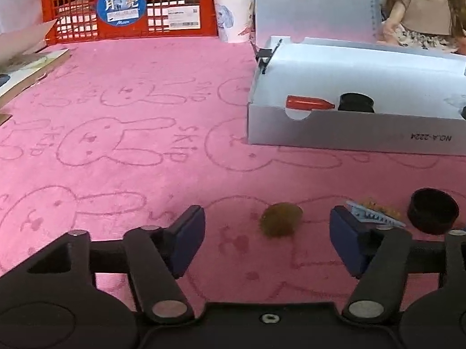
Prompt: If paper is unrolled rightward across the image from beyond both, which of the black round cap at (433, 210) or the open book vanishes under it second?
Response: the black round cap

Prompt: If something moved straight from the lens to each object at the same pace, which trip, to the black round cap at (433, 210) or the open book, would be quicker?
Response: the black round cap

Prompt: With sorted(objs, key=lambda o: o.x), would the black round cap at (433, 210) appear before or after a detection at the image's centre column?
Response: after

